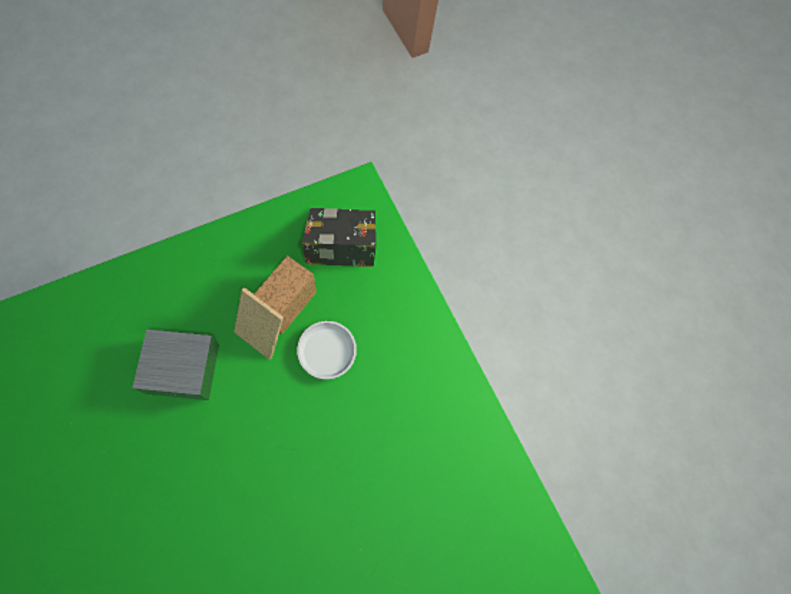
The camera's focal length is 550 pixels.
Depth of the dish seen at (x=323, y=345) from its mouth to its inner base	1 centimeter
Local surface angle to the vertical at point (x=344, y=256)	0 deg
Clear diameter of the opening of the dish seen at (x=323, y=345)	7 centimeters
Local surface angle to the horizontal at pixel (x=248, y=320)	66 deg
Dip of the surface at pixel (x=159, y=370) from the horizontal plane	0 deg
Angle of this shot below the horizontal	70 deg
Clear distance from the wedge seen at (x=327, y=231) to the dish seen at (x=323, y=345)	9 centimeters
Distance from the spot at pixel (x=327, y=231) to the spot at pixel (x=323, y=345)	15 centimeters
